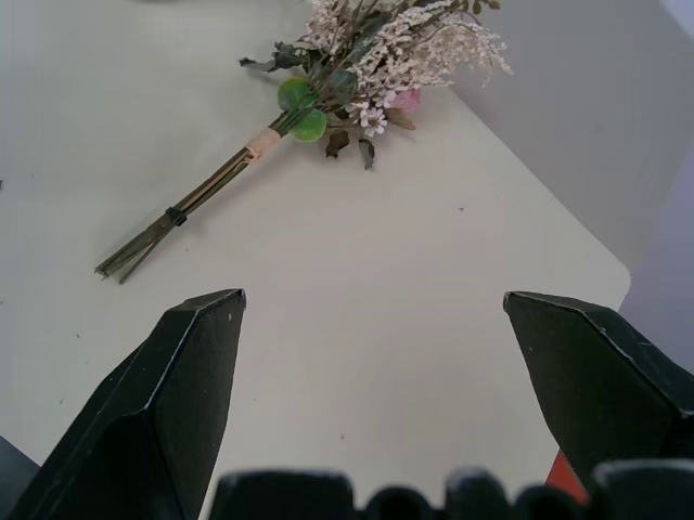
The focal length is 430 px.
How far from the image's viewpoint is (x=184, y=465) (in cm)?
6.7

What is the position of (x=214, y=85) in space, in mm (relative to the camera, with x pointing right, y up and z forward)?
(-94, 130, 315)

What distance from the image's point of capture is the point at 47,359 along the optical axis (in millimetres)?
228

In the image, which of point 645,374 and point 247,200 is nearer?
point 645,374

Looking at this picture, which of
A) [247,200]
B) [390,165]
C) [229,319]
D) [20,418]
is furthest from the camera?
[390,165]

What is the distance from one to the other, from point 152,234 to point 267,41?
0.192 metres

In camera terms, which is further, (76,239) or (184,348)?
(76,239)

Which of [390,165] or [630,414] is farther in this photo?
[390,165]

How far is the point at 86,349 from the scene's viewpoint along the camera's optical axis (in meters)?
0.237

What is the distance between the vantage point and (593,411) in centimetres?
7.3

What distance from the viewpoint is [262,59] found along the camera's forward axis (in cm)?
33.9

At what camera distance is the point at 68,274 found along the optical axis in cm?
24.3

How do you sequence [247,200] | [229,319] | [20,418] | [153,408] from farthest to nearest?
[247,200] → [20,418] → [229,319] → [153,408]

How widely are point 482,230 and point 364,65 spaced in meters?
0.187

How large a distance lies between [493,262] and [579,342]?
0.333 meters

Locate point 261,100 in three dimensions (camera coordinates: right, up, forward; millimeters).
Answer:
(-61, 123, 329)

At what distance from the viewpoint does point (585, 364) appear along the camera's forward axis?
0.246ft

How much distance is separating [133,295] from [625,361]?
0.829 ft

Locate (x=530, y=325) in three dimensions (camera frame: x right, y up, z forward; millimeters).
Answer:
(42, -15, 94)

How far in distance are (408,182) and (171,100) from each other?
198 millimetres

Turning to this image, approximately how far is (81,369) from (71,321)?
2.8 centimetres

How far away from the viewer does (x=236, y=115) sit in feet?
1.039

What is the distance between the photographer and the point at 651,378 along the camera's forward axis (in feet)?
0.207
